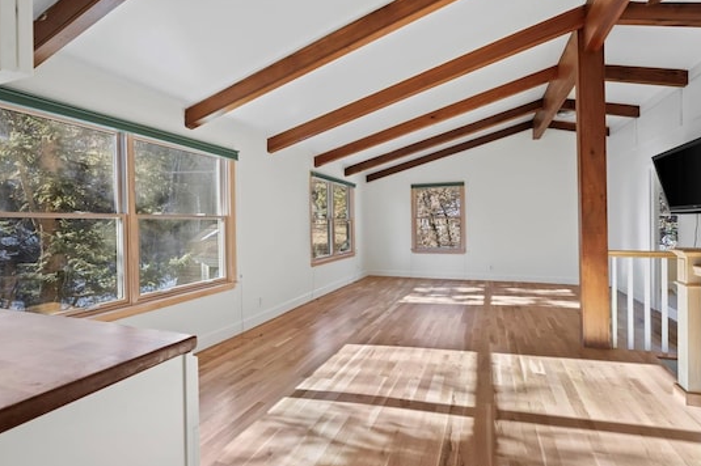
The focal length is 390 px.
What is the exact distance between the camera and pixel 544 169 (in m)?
7.05

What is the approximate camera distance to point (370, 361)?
3299 mm

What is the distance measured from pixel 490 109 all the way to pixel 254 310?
14.9ft

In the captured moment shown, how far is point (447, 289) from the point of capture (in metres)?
6.54

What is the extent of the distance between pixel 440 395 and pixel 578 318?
9.35 feet

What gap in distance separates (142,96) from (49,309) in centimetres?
167

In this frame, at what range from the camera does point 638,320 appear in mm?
4613

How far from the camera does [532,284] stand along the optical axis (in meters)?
6.92

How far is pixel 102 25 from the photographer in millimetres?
2327

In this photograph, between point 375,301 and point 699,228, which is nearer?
point 699,228

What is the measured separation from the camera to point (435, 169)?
25.4 feet

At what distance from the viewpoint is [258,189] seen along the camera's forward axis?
4.62 meters

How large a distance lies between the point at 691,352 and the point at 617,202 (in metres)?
4.56

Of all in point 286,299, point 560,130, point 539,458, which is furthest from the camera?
point 560,130

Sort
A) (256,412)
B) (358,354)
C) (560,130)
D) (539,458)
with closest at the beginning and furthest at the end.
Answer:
(539,458)
(256,412)
(358,354)
(560,130)

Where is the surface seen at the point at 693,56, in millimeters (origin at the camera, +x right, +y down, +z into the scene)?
(3514, -1802, 3729)

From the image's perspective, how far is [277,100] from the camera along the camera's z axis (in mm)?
3868

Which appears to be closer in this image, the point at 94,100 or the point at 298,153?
the point at 94,100

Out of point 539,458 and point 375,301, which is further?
point 375,301

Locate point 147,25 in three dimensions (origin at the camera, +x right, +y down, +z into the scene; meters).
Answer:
(-1.22, -1.26, 2.36)

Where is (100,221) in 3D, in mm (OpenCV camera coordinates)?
(-1802, -85, 2890)

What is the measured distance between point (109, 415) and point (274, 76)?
9.28 feet

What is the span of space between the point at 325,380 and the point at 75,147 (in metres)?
2.41
